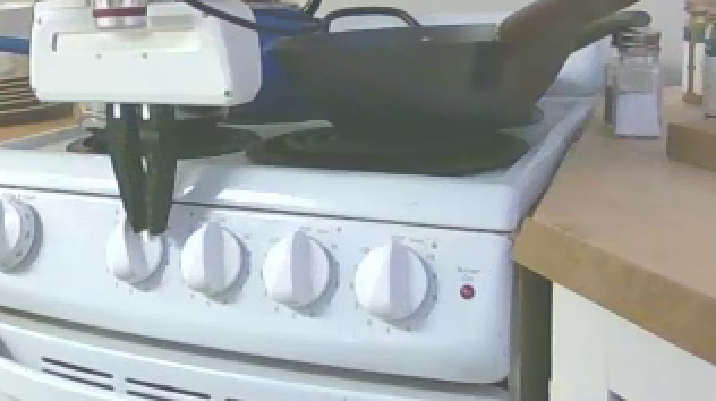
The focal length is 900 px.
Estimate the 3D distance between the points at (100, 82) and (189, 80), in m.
0.084
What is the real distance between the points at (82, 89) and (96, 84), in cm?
1.5
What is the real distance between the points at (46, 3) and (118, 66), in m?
0.101
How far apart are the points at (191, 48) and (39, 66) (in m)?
0.152
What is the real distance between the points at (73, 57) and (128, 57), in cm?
5.5
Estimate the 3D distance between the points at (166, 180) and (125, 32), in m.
0.115
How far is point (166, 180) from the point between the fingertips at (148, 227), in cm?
4.0
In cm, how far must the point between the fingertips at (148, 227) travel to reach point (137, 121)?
8.4
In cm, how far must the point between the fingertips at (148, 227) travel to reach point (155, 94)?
11.0
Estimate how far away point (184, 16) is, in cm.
61.6
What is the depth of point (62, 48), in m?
0.694
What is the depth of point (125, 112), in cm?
66.8
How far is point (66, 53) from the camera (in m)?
0.688
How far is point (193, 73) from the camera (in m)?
0.620
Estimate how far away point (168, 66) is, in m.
0.632
